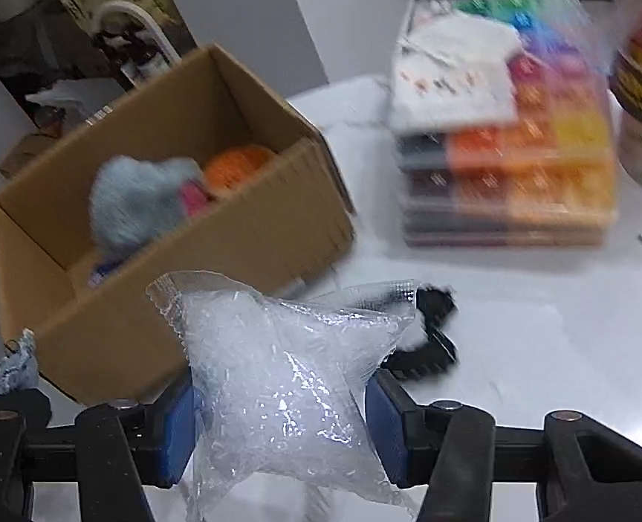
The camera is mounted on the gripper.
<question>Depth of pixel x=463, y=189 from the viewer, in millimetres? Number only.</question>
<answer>306</answer>
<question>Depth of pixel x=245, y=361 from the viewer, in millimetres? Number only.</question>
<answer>138</answer>
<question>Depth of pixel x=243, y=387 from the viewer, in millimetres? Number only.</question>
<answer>135</answer>
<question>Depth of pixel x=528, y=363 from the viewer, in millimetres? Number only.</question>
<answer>278</answer>
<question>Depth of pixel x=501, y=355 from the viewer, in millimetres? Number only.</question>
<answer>286</answer>
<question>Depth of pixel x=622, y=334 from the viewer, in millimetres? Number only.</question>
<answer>270</answer>
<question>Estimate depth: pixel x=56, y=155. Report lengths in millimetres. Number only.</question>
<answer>353</answer>
